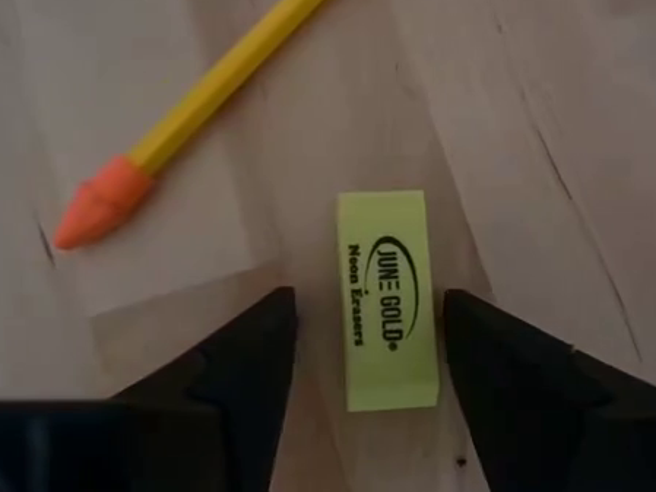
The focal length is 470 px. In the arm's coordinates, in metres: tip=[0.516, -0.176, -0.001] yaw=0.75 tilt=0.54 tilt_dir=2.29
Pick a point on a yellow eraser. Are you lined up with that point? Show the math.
Yellow eraser: pixel (384, 301)
Where the gripper would land: (377, 315)
Gap right in the picture ≈ 0.000 m
Gap up in the picture ≈ 0.003 m
Picture right, in the arm's axes = (cos(yaw), sin(yaw)) = (cos(0.75), sin(0.75)) = (0.732, 0.682)
Picture up, in the arm's axes = (-sin(yaw), cos(yaw)) = (-0.682, 0.732)
Move = gap right × picture right + gap up × picture up = 0.000 × (0.732, 0.682) + 0.003 × (-0.682, 0.732) = (-0.002, 0.002) m
Goal = tip + move = (0.516, -0.176) + (-0.002, 0.002) = (0.514, -0.174) m
Distance to move = √((-0.002)² + 0.002²) = 0.003 m
Lined up (within 0.02 m)? 0.003 < 0.02, so yes
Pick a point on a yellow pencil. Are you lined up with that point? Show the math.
Yellow pencil: pixel (228, 85)
Where the gripper would land: (377, 315)
Gap right in the picture ≈ -0.034 m
Gap up in the picture ≈ 0.050 m
Picture right, in the arm's axes = (cos(yaw), sin(yaw)) = (cos(0.75), sin(0.75)) = (0.732, 0.682)
Picture up, in the arm's axes = (-sin(yaw), cos(yaw)) = (-0.682, 0.732)
Move = gap right × picture right + gap up × picture up = -0.034 × (0.732, 0.682) + 0.050 × (-0.682, 0.732) = (-0.059, 0.013) m
Goal = tip + move = (0.516, -0.176) + (-0.059, 0.013) = (0.457, -0.163) m
Distance to move = √((-0.059)² + 0.013²) = 0.060 m
Lined up (within 0.02 m)? 0.060 ≥ 0.02, so no
